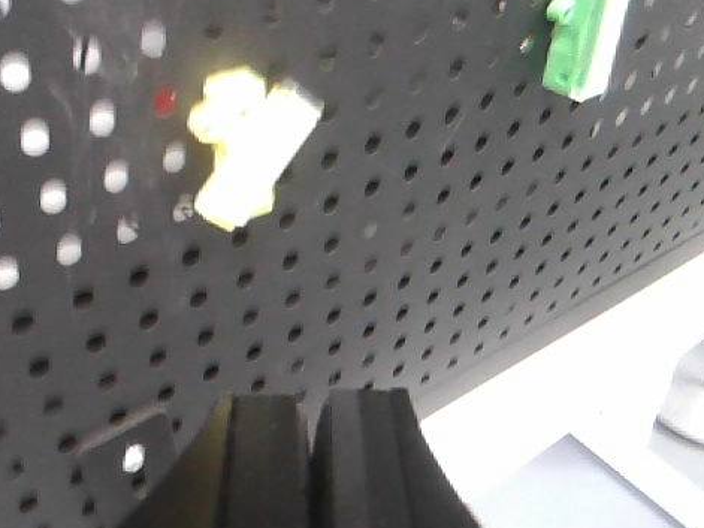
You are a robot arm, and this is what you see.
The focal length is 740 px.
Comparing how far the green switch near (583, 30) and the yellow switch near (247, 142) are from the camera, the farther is the green switch.
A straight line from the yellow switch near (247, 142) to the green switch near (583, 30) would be 0.120 m long.
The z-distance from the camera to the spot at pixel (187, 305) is 0.215 m.
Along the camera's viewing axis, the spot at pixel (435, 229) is 0.266 m out.
